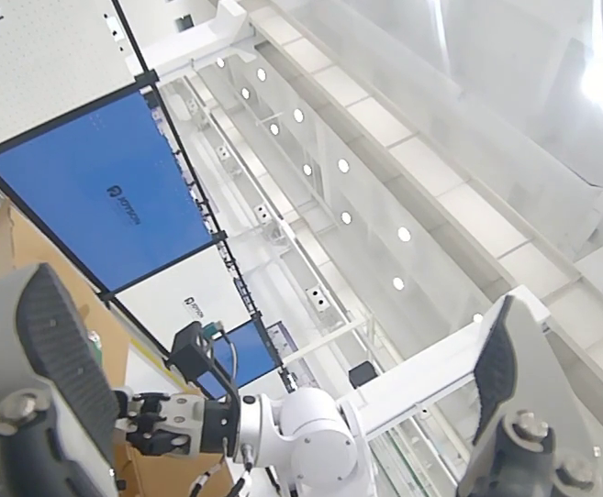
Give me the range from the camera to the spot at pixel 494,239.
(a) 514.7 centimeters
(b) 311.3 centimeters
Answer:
(a) 514.7 centimeters
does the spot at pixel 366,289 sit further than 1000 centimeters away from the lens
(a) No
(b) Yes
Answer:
(a) No
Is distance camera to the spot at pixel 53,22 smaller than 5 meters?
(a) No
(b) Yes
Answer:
(b) Yes
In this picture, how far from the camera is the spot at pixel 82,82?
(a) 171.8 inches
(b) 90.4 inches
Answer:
(b) 90.4 inches
